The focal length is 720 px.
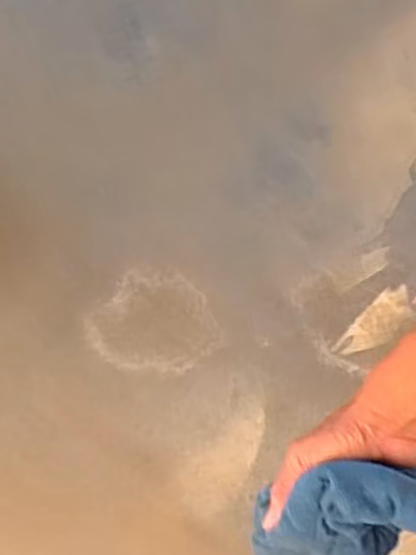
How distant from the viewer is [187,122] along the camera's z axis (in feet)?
4.557

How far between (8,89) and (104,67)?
0.601 feet

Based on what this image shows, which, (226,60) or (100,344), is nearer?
(100,344)

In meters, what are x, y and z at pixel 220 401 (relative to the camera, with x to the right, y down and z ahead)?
(0.017, 0.169, 0.973)

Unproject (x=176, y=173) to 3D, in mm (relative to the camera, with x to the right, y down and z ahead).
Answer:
(-52, -159, 1167)

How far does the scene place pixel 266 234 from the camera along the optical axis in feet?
3.691

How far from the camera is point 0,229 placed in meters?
1.076

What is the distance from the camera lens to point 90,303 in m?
1.044

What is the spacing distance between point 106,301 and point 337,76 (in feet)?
1.970

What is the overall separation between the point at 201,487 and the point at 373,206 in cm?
52.4

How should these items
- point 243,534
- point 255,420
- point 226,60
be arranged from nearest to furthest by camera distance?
point 243,534, point 255,420, point 226,60

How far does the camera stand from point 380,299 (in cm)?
107.9

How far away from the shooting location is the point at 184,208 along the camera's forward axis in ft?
3.703

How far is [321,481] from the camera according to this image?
0.514 metres

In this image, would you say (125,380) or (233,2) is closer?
(125,380)

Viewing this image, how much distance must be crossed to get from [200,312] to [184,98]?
51.3 centimetres

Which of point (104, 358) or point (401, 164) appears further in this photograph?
point (401, 164)

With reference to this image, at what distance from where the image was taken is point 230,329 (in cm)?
103.4

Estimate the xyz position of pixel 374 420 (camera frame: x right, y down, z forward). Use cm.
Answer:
(11.7, 10.2, 52.0)

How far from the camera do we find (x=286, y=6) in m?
1.420

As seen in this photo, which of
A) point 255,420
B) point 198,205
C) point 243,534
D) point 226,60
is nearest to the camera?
point 243,534

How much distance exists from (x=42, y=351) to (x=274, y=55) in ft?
2.431

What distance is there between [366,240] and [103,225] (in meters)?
0.396
